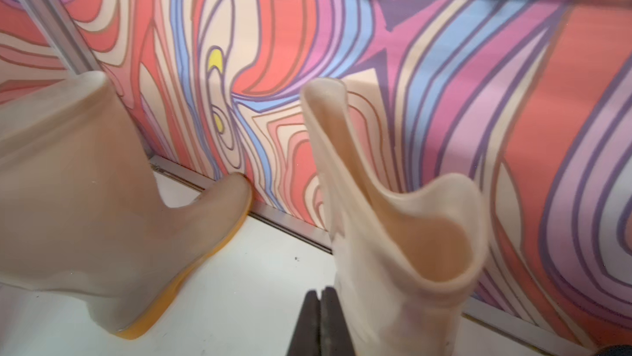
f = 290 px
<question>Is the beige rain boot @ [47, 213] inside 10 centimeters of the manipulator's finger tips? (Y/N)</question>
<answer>N</answer>
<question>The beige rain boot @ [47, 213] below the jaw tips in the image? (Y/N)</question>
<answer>N</answer>
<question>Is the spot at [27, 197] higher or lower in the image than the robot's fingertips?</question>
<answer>higher</answer>
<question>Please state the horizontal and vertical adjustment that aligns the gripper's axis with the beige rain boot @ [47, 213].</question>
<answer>left by 23.0 centimeters / down by 7.2 centimeters</answer>
